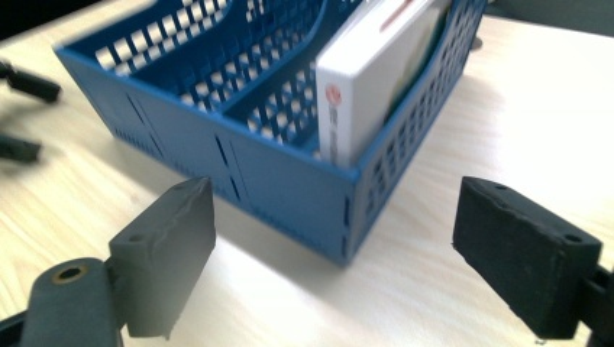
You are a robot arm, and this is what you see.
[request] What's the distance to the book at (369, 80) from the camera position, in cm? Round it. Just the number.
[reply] 12
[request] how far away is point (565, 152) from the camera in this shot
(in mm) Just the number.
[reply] 253
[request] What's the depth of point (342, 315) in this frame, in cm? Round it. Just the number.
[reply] 18
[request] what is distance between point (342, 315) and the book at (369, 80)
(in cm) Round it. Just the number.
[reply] 13
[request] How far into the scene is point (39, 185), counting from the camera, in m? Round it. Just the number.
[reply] 0.26
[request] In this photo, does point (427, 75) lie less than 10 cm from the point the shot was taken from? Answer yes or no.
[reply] no
